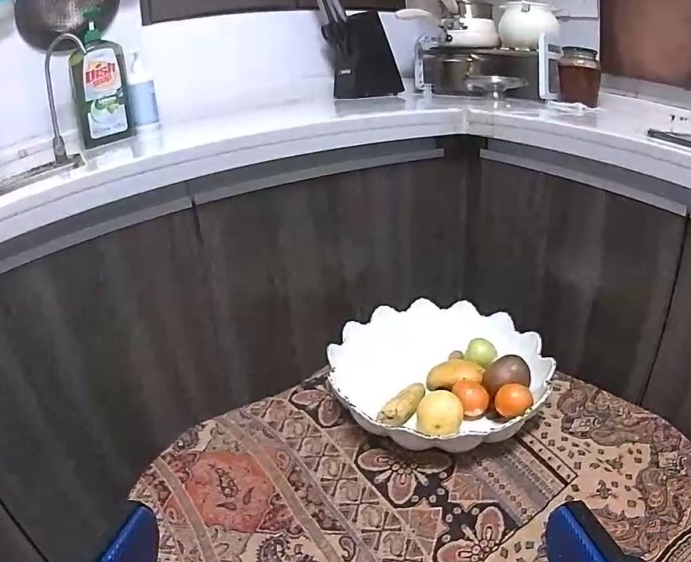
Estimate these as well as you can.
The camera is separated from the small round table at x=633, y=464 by 0.464 m.
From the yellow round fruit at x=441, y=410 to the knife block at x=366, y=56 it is 0.920 m.
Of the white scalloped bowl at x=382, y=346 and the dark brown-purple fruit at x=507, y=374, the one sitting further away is the white scalloped bowl.
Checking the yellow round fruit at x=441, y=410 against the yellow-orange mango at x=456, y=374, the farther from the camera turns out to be the yellow-orange mango.
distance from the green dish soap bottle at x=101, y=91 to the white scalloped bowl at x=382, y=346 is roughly 0.732 m
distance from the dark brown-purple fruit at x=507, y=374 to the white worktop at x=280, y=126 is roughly 0.412 m
